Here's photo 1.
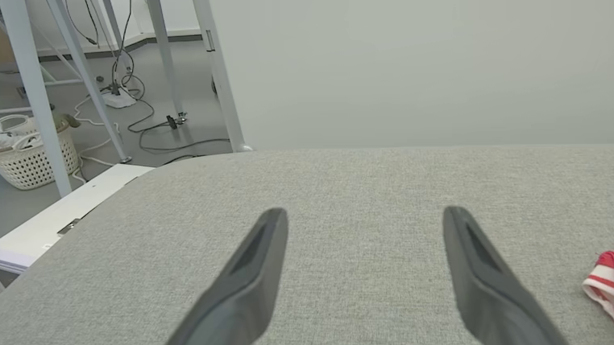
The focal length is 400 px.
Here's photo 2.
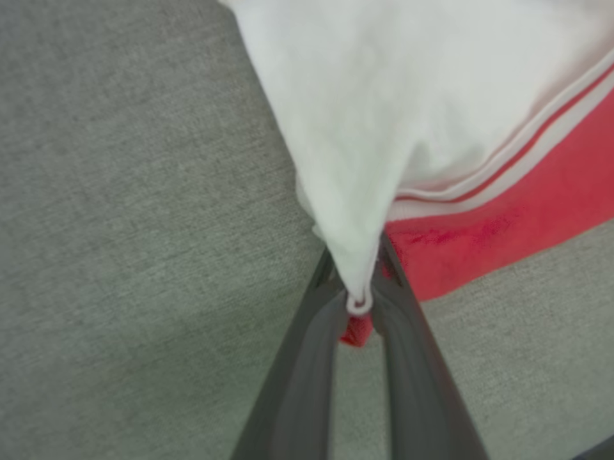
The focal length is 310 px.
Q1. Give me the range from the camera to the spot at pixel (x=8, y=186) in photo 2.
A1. 0.098 m.

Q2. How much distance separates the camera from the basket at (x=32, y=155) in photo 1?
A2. 1.289 m.

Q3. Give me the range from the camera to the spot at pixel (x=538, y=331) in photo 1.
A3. 0.062 m.

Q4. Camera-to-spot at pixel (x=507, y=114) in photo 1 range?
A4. 0.613 m.

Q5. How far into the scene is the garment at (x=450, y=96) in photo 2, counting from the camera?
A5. 0.086 m.

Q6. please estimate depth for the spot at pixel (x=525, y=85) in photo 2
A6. 0.087 m.

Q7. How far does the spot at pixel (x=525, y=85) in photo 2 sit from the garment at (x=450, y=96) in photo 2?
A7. 0.026 m.

